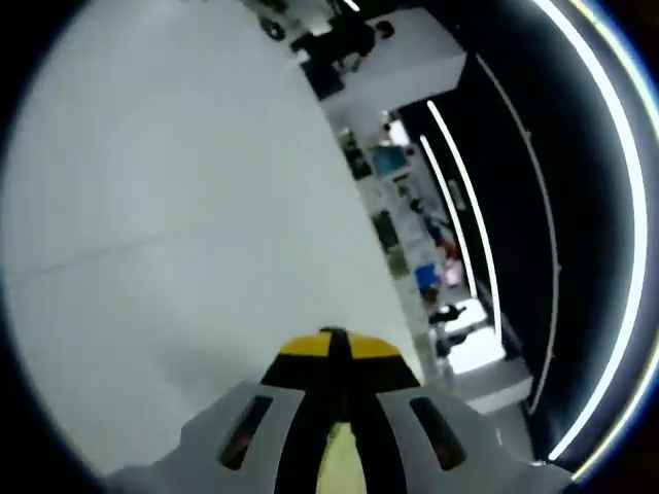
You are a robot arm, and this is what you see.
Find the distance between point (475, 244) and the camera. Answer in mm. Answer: About 6158 mm.
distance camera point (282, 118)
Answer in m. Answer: About 0.531 m.
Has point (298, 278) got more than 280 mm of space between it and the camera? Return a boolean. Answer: True
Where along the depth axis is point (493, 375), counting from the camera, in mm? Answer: About 3031 mm.
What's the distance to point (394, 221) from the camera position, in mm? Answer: About 2358 mm.
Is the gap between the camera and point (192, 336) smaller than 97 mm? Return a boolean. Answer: False
